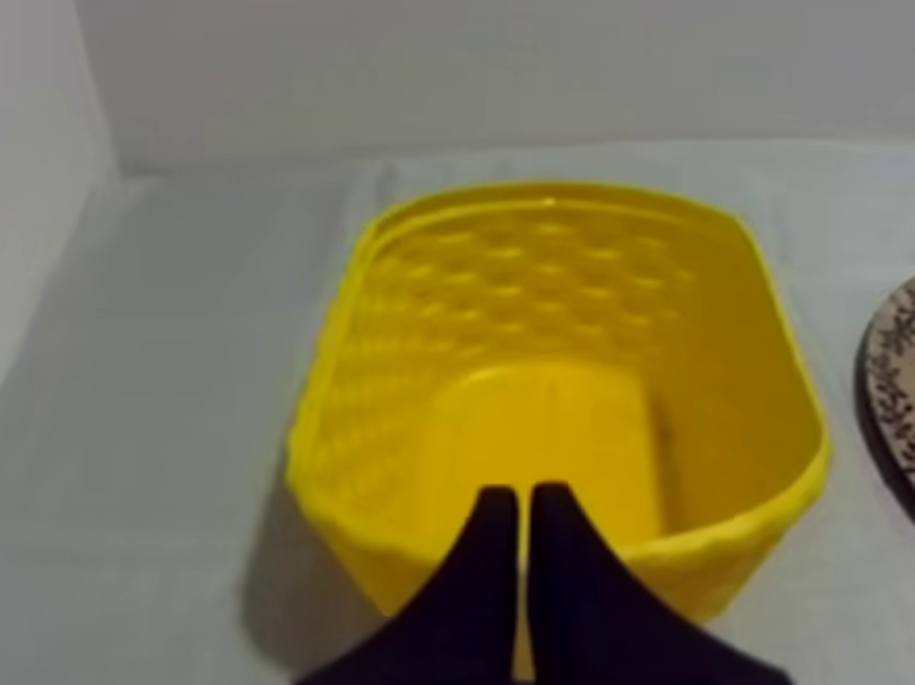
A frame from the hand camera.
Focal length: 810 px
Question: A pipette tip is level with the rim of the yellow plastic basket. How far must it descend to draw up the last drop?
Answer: ~11 centimetres

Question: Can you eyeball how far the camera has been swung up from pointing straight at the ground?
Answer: ~50 deg

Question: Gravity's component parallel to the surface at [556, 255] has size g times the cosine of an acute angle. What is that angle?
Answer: ~6 deg

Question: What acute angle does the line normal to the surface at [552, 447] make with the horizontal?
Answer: ~88 deg

